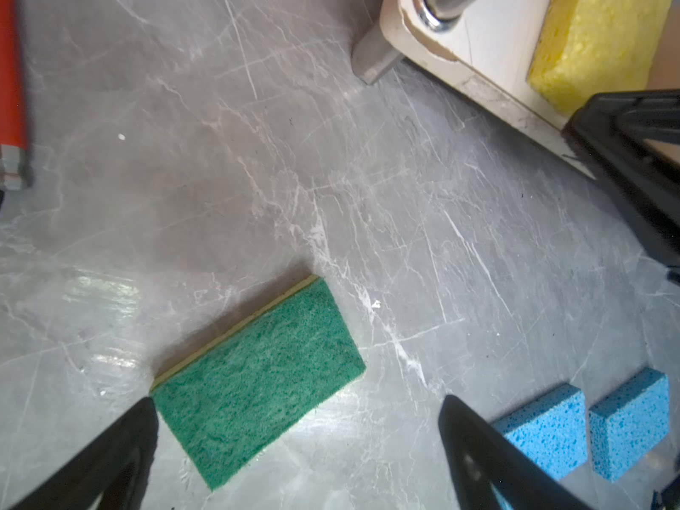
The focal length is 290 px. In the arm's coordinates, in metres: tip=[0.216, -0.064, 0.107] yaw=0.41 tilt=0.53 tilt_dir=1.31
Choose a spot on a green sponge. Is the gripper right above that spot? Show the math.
Green sponge: pixel (258, 379)
Where the gripper would land: (255, 335)
Error right in the image ~ 0.001 m
Error up in the image ~ -0.025 m
Image right, in the arm's axes = (cos(yaw), sin(yaw)) = (cos(0.41), sin(0.41)) = (0.917, 0.399)
Image up, in the arm's axes = (-sin(yaw), cos(yaw)) = (-0.399, 0.917)
Move = error right * image right + error up * image up = 0.001 * (0.917, 0.399) + (-0.025) * (-0.399, 0.917) = (0.011, -0.023) m
Target = tip + move = (0.216, -0.064) + (0.011, -0.023) = (0.227, -0.087) m
Distance to move = sqrt(0.011**2 + (-0.023)**2) = 0.025 m
Lined up (within 0.02 m)? 0.025 >= 0.02, so no
